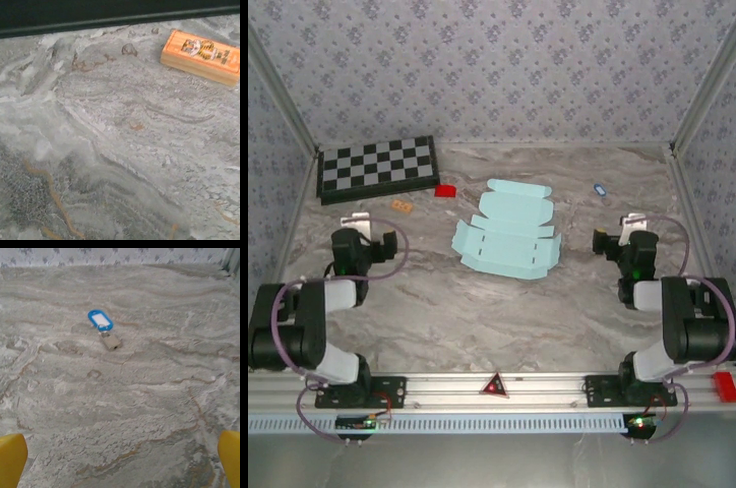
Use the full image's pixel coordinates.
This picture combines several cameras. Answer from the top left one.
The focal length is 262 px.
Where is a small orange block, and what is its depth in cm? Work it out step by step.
Pixel: (203, 56)
Endpoints: (197, 75), (208, 40)
Span in the image = √((208 - 197)² + (75 - 40)²) = 37 px
True span ≈ 3.0 cm
Distance from the camera = focal length × true span / span in the image = 262 × 3.0 / 37 = 21.2 cm
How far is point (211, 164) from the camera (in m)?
0.17
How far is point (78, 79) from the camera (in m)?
0.21
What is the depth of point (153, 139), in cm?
17.7
